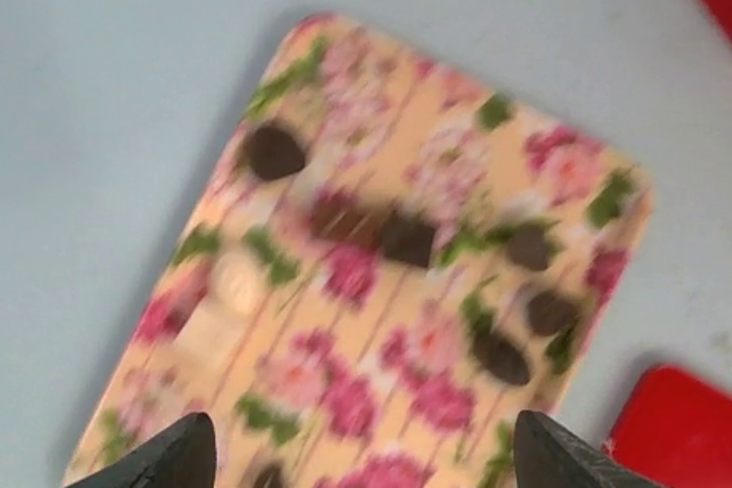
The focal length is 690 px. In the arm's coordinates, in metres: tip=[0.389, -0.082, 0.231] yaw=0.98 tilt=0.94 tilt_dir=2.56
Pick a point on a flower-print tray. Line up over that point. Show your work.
Flower-print tray: pixel (351, 396)
Going straight down, the gripper lands at: (374, 396)
Gap right in the image ≈ -0.012 m
Gap up in the image ≈ 0.000 m
Image right, in the arm's axes = (cos(yaw), sin(yaw)) = (cos(0.98), sin(0.98)) = (0.557, 0.830)
Image up, in the arm's axes = (-sin(yaw), cos(yaw)) = (-0.830, 0.557)
Move = gap right · image right + gap up · image up = -0.012 · (0.557, 0.830) + 0.000 · (-0.830, 0.557) = (-0.007, -0.010) m
Target = tip + move = (0.389, -0.082) + (-0.007, -0.010) = (0.382, -0.092) m
Length of the move = √((-0.007)² + (-0.010)²) = 0.012 m
Lined up already (within 0.02 m)? 0.012 < 0.02, so yes
